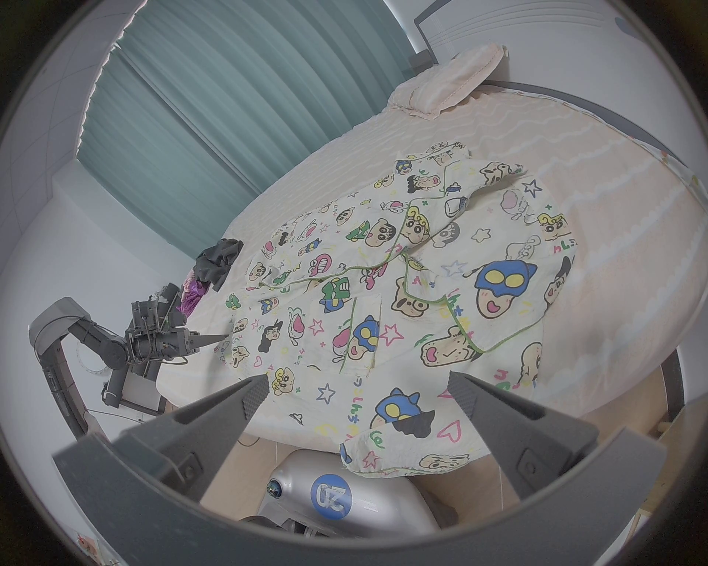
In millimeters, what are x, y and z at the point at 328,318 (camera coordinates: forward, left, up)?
(248, 32, -46)

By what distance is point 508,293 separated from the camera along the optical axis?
4.68 inches

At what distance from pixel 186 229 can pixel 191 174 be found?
0.69 meters

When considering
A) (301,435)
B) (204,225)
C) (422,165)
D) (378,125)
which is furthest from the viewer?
(204,225)

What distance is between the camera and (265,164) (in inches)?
55.64

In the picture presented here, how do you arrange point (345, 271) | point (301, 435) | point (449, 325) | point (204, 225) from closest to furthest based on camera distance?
point (449, 325), point (301, 435), point (345, 271), point (204, 225)

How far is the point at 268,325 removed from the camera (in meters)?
0.31

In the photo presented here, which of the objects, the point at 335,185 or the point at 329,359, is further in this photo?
the point at 335,185

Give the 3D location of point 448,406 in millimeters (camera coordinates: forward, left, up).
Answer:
(128, -77, -99)

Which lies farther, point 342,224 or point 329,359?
point 342,224

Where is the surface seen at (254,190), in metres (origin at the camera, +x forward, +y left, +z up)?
(1.572, 0.935, 0.879)

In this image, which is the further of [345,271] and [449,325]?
[345,271]

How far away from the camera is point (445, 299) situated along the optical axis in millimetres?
158

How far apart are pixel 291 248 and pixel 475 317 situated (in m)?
0.40

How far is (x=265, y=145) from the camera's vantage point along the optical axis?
128.1 centimetres

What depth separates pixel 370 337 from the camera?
0.20 metres

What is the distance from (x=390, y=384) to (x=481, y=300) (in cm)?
10.7

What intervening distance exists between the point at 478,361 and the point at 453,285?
0.228 ft

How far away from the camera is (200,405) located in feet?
0.16

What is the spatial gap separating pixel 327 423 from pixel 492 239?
26.9 cm

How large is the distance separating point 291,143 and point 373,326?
1.70 m

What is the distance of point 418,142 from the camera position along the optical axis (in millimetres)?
402

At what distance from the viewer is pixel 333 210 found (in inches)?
16.15
